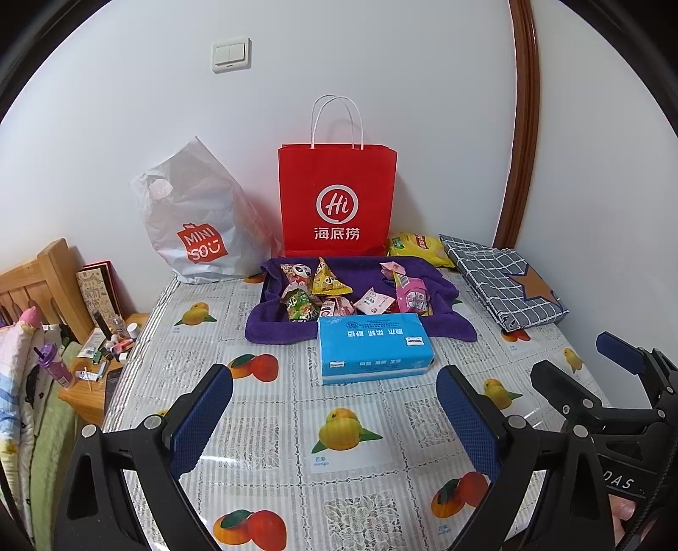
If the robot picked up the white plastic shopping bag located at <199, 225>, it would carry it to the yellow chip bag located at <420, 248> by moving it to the right in the frame.
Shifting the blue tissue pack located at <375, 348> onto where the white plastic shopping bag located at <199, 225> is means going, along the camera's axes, 308 millimeters left, 201 millimeters up and 101 millimeters forward.
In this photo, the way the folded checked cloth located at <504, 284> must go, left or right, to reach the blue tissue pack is left.
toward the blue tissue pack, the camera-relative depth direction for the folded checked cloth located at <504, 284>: closer
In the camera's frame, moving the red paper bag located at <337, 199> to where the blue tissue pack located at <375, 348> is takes 48 millimeters right, 258 millimeters down and 161 millimeters back.
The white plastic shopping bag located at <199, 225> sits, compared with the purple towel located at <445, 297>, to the left in the photo.
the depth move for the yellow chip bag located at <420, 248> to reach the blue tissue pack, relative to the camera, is closer
